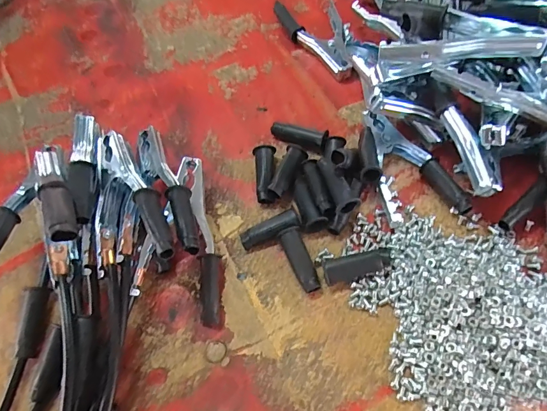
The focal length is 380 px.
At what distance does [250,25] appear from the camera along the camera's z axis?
1.737ft

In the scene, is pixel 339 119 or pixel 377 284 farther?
pixel 339 119

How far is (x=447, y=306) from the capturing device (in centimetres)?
32.0

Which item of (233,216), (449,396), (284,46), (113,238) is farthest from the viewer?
(284,46)

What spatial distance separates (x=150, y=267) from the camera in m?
0.362

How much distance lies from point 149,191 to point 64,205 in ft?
0.211

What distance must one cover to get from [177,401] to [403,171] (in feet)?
1.014

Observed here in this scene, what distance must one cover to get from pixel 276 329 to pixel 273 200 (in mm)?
127

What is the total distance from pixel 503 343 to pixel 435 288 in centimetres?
6.4

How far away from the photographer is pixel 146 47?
0.519 meters

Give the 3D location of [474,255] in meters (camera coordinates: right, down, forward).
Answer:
(0.183, 0.046, 0.345)

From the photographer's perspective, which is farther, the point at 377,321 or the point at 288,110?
the point at 288,110

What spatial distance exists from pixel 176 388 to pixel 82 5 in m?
0.563

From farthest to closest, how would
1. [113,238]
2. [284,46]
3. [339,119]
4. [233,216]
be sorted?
[284,46]
[339,119]
[233,216]
[113,238]

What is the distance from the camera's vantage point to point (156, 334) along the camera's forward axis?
0.342 meters

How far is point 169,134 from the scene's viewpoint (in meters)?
0.441

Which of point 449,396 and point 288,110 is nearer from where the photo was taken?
point 449,396

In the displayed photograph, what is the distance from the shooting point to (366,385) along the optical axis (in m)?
0.313

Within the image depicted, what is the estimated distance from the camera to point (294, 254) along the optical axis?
0.354 meters

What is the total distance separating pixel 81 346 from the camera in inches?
11.75

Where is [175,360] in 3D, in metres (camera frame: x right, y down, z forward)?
(-0.086, 0.135, 0.331)

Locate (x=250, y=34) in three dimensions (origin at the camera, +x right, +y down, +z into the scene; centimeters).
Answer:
(-3.2, -23.4, 52.1)

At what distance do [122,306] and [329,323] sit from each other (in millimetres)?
179
